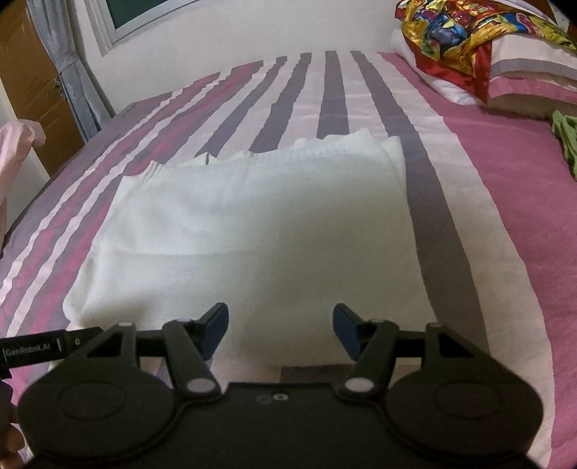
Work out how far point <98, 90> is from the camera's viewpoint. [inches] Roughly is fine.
41 inches
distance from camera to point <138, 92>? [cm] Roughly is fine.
111 centimetres
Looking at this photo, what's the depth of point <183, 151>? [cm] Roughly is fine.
45 centimetres
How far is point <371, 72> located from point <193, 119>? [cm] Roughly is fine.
50 centimetres
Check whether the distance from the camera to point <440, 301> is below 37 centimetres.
yes
